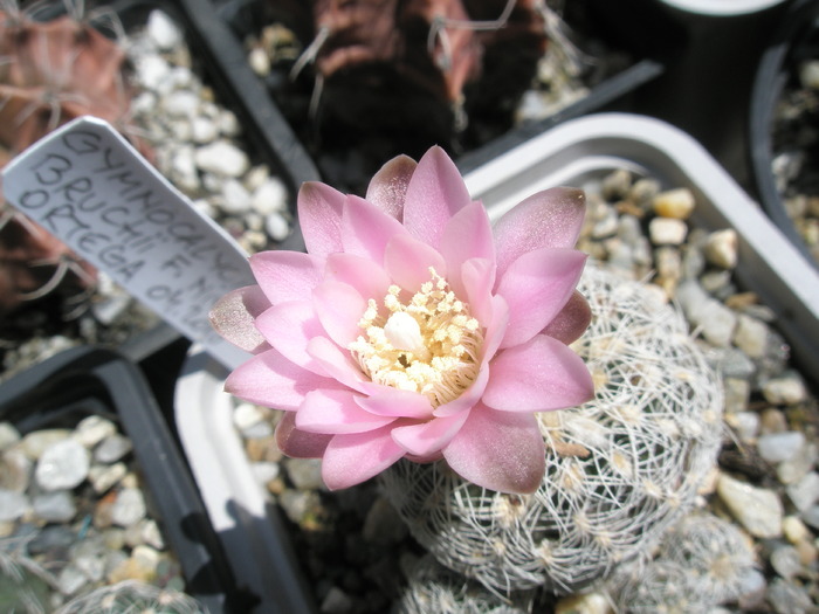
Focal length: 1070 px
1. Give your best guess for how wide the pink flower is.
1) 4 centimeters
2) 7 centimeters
1) 4 centimeters
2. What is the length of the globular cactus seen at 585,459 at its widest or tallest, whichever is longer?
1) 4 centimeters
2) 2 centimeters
1) 4 centimeters
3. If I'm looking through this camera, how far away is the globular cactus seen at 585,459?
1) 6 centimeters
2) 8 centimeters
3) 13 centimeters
3) 13 centimeters
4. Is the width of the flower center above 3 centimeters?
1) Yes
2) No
2) No
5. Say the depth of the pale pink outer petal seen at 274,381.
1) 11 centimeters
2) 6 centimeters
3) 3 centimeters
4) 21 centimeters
1) 11 centimeters
